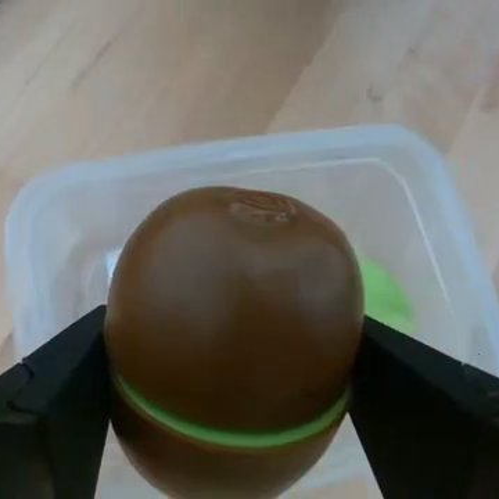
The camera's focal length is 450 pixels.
Query: Give the lateral move that would center the gripper on the brown toy kiwi at (230, 326). Use metres.
Result: 0.004 meters to the left
Query: How far up or down in the gripper frame must the TCP shift to be aligned with the brown toy kiwi at (230, 326), in metres?
Result: 0.018 meters up
